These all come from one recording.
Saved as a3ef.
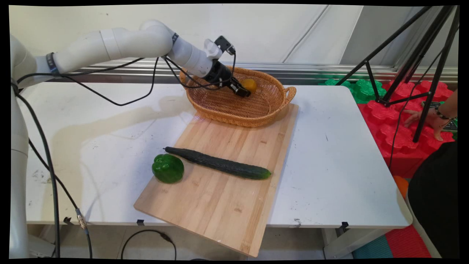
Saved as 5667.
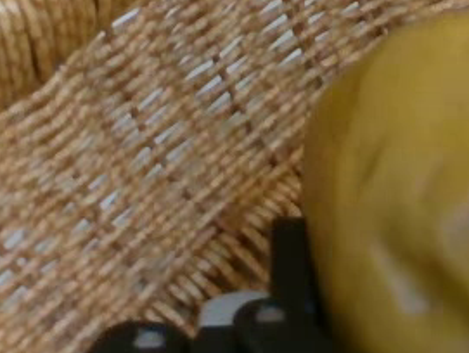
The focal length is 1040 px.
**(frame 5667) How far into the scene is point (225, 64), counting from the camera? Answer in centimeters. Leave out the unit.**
24.3

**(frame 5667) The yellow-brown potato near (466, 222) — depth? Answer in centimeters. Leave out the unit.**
14.6

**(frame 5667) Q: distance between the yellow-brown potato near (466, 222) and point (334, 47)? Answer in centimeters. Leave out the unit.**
11.7

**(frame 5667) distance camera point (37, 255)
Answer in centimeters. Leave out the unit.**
22.8

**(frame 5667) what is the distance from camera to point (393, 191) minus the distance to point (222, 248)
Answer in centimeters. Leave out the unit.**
-9.5

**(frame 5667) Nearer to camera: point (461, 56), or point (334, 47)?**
point (461, 56)

